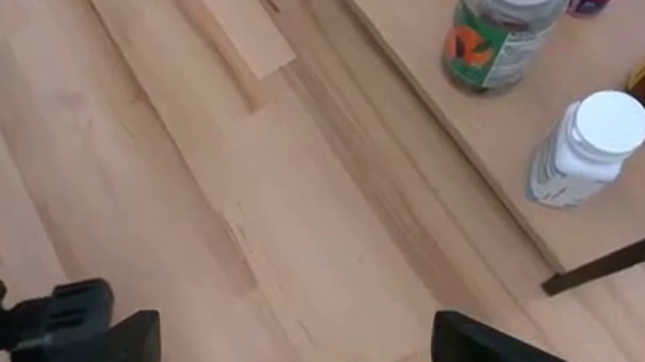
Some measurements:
**How long is the white bottle at column 602, row 130 in inches?**
3.4 inches

**Width of the white bottle at column 602, row 130 please. Measure in inches.**
1.7 inches

**The white bottle at column 602, row 130 to the colourful label at column 489, row 51, how far in inches?**
3.6 inches

**Does the white bottle at column 602, row 130 or the colourful label at column 489, row 51 sit farther from the camera?**
the colourful label

